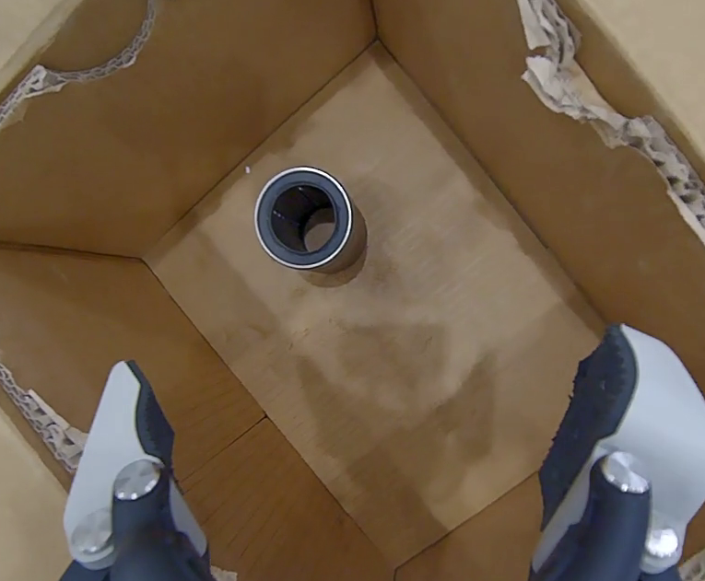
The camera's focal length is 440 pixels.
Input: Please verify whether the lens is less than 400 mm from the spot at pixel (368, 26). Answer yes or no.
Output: yes
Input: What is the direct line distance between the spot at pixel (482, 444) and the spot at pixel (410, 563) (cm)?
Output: 9.9 cm
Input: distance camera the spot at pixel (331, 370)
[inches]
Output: 11.7 in
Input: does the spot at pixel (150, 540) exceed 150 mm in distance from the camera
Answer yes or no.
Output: no
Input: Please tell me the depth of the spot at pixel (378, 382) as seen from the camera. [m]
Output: 0.291 m
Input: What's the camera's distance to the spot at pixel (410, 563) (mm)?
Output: 284 mm
